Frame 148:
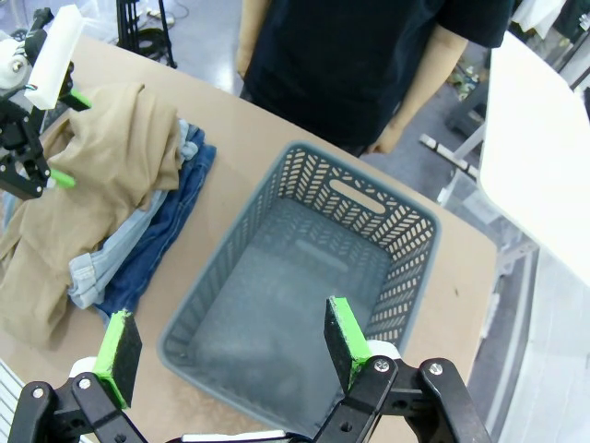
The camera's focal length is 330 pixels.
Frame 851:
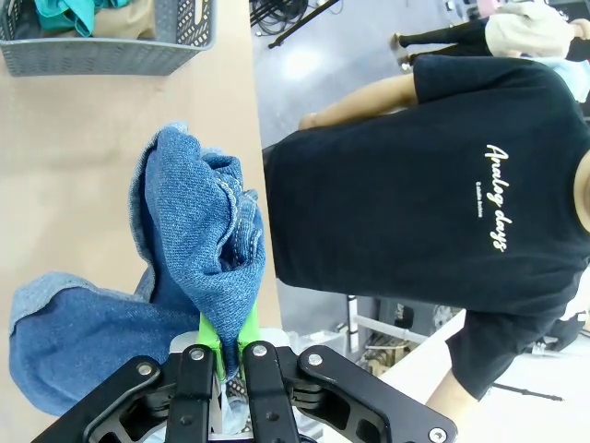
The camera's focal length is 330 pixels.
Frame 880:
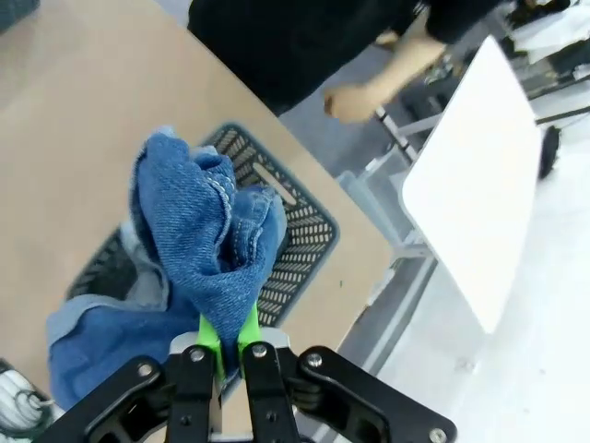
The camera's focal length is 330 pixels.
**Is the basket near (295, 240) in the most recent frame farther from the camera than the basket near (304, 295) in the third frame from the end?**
Yes.

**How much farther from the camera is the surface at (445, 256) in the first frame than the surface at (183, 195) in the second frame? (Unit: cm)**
41.5 cm.

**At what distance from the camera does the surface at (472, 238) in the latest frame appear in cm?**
Approximately 80.7 cm.

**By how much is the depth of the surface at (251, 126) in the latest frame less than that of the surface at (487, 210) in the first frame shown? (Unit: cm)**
96.2 cm.

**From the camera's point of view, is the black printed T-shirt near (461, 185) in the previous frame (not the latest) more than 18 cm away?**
Yes.

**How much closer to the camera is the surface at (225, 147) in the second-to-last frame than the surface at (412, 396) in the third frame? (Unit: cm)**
82.3 cm.

